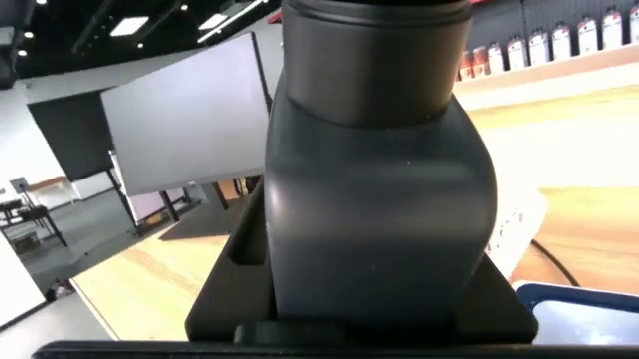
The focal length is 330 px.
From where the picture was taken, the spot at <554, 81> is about 37 centimetres away.
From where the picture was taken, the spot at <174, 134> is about 77 centimetres away.
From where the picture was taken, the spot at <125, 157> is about 82 centimetres away.
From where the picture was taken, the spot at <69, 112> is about 304 centimetres away.
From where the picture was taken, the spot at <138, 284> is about 61 centimetres away.
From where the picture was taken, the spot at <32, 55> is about 431 centimetres away.
